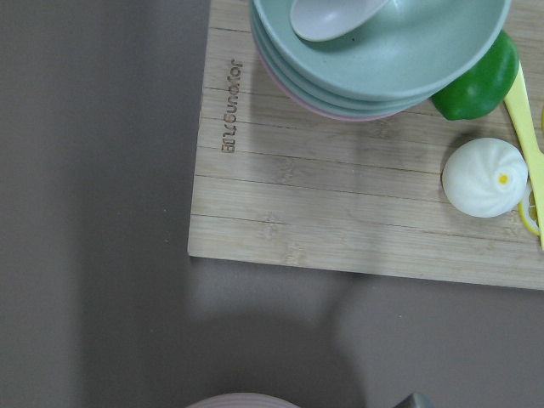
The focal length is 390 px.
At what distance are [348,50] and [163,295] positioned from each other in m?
0.237

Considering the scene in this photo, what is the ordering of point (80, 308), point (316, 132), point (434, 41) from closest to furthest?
point (434, 41) < point (316, 132) < point (80, 308)

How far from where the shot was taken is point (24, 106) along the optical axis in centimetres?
31.3

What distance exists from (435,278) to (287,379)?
0.151 meters

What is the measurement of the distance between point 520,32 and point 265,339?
0.322m

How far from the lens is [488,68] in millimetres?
259

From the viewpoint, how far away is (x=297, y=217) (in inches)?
12.24

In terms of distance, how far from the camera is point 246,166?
0.306 meters

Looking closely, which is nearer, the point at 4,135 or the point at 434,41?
the point at 434,41

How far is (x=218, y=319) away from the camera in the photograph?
33.2cm

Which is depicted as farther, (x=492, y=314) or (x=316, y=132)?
(x=492, y=314)

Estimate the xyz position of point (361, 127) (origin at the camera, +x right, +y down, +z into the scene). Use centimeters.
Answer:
(6.9, -5.8, 30.7)

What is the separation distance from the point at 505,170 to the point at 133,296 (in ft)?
0.993

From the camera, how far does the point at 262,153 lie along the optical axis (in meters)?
0.306

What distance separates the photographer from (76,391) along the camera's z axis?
1.093 feet

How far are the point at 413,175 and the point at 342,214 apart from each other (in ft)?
0.209

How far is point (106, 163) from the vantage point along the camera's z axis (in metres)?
0.319

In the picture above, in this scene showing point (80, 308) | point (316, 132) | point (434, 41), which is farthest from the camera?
point (80, 308)

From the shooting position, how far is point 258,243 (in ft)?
1.023

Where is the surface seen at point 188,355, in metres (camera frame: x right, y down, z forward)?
(-0.072, 0.130, 0.334)

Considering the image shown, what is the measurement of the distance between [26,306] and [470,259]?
1.206 feet

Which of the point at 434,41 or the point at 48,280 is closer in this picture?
the point at 434,41

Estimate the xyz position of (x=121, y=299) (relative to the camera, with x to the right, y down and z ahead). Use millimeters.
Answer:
(-126, 81, 328)
